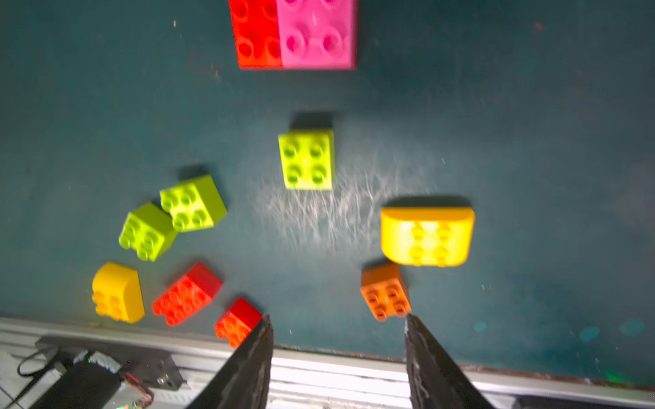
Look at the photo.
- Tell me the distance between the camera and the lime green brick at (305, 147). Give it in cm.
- 14.0 centimetres
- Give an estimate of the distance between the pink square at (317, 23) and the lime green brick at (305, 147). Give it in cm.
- 5.8 centimetres
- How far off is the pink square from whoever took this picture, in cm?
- 9.8 centimetres
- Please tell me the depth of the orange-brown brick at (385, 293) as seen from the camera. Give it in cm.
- 18.2 centimetres
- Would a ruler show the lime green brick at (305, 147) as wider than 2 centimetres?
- Yep
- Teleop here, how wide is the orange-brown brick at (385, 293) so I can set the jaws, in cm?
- 3.4 centimetres
